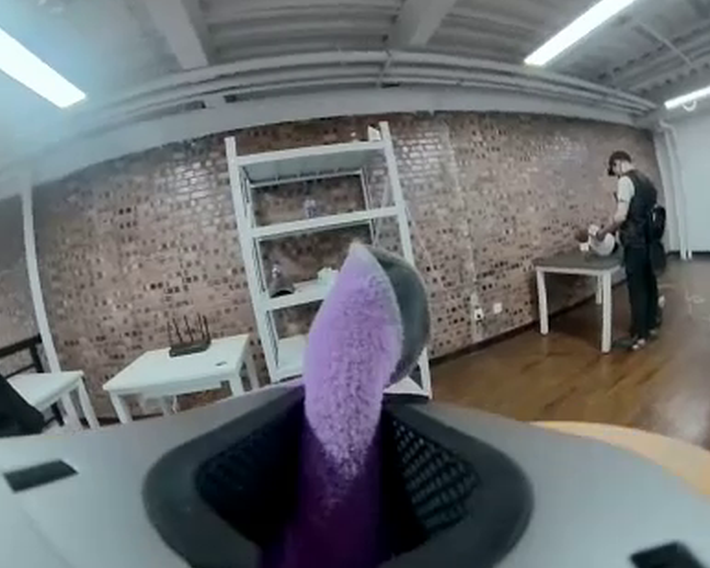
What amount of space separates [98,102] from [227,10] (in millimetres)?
1113

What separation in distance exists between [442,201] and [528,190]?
1057 millimetres

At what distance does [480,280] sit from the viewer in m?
2.52

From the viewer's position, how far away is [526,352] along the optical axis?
2279 mm

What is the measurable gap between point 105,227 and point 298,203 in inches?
65.74

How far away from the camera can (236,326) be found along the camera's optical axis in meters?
2.12

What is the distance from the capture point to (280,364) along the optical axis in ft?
5.49

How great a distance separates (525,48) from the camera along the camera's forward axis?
1.98 metres

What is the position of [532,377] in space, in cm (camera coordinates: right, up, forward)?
(134.8, -73.9, 190.7)

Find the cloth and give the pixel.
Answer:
(339, 416)

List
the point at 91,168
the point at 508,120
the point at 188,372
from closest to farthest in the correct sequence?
the point at 188,372, the point at 91,168, the point at 508,120

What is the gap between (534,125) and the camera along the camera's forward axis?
245.4 cm

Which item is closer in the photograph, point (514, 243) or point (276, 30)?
point (276, 30)

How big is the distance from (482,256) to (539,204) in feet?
3.06

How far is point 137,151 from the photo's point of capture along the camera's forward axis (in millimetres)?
1747

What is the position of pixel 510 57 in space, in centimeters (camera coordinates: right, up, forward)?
(169.7, 232.9, 215.1)

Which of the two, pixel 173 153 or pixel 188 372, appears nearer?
pixel 188 372

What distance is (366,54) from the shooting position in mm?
1557
